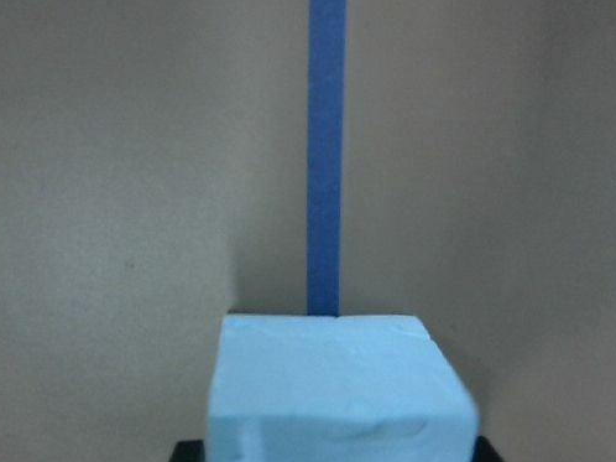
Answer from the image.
The range from the camera to pixel (360, 450) is 14.4 cm.
The range from the camera to pixel (580, 348) is 18.7 cm.
The range from the camera to pixel (265, 418) is 13.9 cm.
The range from the camera to pixel (443, 29) is 16.1 cm.
